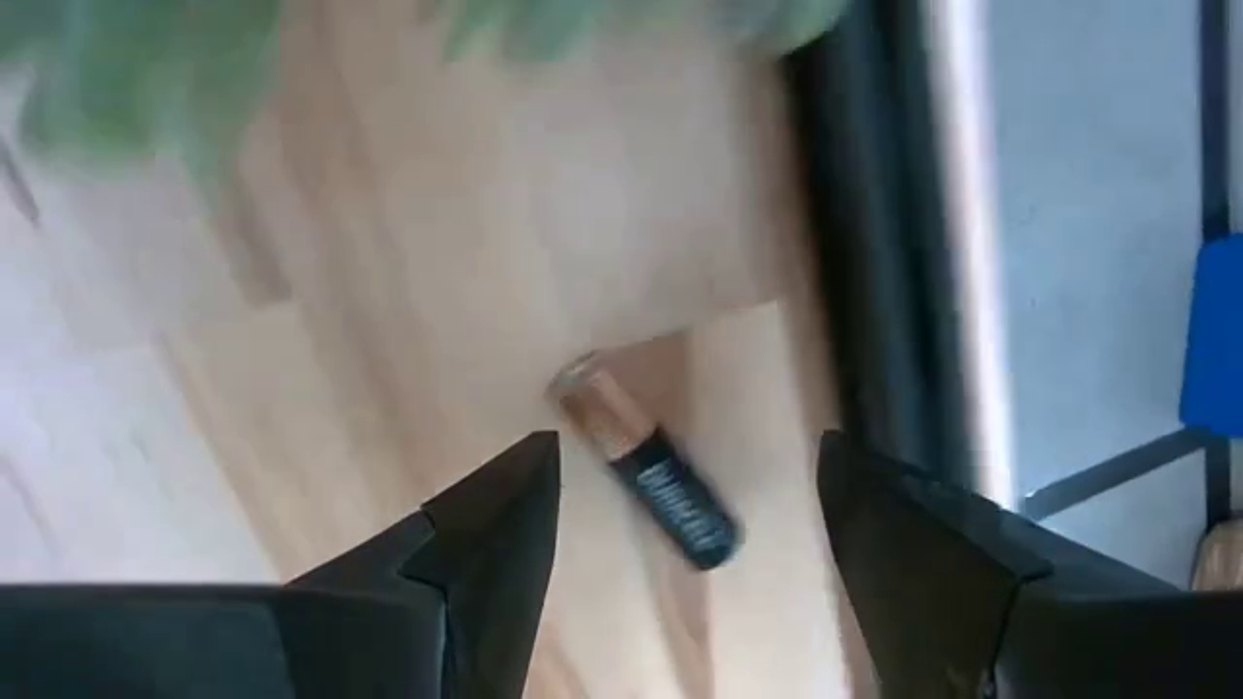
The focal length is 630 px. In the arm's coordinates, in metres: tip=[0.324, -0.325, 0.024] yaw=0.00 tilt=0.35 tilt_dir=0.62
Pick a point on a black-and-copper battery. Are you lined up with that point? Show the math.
Black-and-copper battery: at (657, 476)
Where the gripper would land: (640, 416)
Error right in the picture ≈ 0.004 m
Error up in the picture ≈ -0.014 m
Picture right, in the arm's axes = (cos(yaw), sin(yaw)) = (cos(0.00), sin(0.00)) = (1.000, 0.000)
Picture up, in the arm's axes = (-sin(yaw), cos(yaw)) = (0.000, 1.000)
Move = error right × picture right + error up × picture up = 0.004 × (1.000, 0.000) + (-0.014) × (0.000, 1.000) = (0.004, -0.014) m
Target = tip + move = (0.324, -0.325) + (0.004, -0.014) = (0.328, -0.339) m
Length of the move = √(0.004² + (-0.014)²) = 0.015 m
Lined up (within 0.02 m)? 0.015 < 0.02, so yes
